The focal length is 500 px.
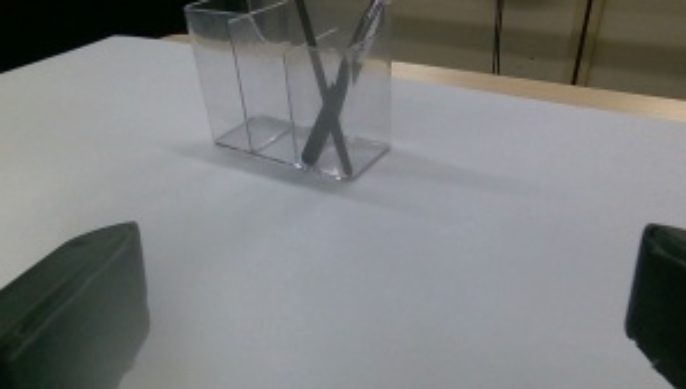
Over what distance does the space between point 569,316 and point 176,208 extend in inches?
8.98

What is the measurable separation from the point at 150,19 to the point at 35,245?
4.042ft

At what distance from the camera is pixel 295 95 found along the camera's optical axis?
12.19 inches

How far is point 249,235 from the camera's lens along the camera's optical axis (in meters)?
0.282

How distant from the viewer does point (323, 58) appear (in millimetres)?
284

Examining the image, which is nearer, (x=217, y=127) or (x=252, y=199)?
(x=252, y=199)

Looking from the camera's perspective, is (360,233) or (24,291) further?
(360,233)

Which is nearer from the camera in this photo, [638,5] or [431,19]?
[638,5]

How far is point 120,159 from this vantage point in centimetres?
37.2

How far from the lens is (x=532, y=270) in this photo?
243mm

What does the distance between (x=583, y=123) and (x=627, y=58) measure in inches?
47.40

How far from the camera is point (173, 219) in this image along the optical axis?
301mm

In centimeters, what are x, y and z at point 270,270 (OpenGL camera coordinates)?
(-3.7, -3.9, -25.7)

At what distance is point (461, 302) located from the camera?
228 mm

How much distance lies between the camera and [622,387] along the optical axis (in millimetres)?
186

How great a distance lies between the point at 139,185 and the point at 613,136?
330 mm

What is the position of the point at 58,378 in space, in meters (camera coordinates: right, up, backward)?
(-0.037, -0.024, -0.064)

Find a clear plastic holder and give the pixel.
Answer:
(288, 81)
